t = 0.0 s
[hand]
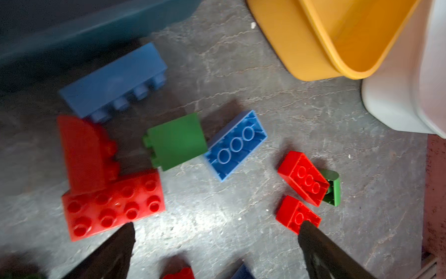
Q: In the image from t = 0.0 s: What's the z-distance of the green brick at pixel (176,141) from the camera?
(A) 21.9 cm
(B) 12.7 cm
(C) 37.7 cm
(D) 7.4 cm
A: (B) 12.7 cm
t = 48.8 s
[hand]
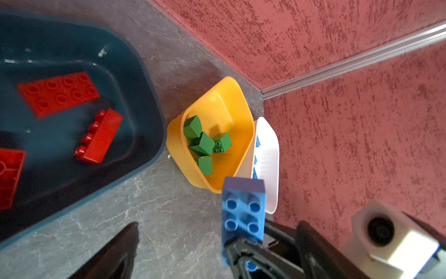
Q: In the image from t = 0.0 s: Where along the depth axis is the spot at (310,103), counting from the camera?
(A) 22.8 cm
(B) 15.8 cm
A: (A) 22.8 cm
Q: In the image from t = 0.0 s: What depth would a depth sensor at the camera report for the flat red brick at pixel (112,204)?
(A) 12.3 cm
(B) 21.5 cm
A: (A) 12.3 cm
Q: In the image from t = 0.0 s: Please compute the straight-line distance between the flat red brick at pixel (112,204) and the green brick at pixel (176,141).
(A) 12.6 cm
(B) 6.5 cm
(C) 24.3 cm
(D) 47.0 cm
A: (B) 6.5 cm
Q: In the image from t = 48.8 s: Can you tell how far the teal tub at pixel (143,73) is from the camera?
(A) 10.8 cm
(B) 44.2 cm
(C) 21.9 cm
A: (C) 21.9 cm
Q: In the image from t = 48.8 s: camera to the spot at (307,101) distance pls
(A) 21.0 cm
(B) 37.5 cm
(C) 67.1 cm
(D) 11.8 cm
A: (C) 67.1 cm
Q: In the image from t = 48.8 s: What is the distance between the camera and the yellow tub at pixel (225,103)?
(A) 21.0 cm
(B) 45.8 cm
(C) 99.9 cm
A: (B) 45.8 cm
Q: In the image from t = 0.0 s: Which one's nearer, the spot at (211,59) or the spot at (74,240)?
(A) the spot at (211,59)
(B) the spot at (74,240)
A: (B) the spot at (74,240)
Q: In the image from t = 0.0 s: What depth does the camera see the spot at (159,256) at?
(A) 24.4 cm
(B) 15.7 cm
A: (B) 15.7 cm
